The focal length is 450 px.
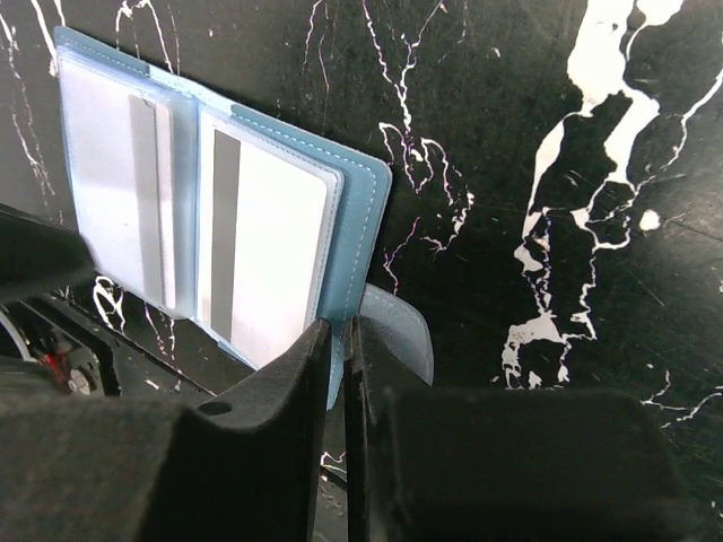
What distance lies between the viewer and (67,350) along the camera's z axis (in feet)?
0.961

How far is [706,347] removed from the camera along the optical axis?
0.101 meters

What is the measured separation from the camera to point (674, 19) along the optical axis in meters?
0.083

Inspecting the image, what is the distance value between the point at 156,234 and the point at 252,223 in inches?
1.96

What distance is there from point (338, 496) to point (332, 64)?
18.0 cm

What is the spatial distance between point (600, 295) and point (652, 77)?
0.049 metres

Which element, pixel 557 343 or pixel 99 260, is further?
pixel 99 260

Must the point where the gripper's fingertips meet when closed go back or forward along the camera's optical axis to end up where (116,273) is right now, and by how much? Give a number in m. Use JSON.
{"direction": "forward", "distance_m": 0.051}

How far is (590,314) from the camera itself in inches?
4.42

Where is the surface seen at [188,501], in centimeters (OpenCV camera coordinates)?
(-1.5, 1.9, 3.7)

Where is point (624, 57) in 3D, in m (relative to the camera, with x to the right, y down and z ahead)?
(0.053, -0.044, 0.089)

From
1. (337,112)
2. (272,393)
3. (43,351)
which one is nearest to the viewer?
(272,393)

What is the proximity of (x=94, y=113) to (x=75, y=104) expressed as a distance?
1.2cm

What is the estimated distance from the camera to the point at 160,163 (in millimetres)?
157

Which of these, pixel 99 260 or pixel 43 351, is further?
pixel 43 351

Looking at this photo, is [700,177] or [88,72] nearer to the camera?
[700,177]

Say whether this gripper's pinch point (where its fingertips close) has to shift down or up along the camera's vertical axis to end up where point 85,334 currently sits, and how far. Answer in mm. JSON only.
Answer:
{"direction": "down", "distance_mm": 21}

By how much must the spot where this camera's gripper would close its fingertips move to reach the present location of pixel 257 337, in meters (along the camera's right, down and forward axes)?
(-0.033, 0.007, 0.022)

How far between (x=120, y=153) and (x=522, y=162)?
14.4cm

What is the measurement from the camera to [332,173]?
0.127 metres

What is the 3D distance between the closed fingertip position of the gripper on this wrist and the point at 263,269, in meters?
0.033

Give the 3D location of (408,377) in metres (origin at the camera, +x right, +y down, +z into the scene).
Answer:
(0.009, 0.021, 0.091)

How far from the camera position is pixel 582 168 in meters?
0.101

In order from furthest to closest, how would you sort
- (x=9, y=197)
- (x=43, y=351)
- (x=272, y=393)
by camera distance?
(x=43, y=351) > (x=9, y=197) > (x=272, y=393)

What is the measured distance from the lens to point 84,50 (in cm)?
17.0

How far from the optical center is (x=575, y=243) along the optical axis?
0.353 ft

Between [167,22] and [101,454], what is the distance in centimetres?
15.9
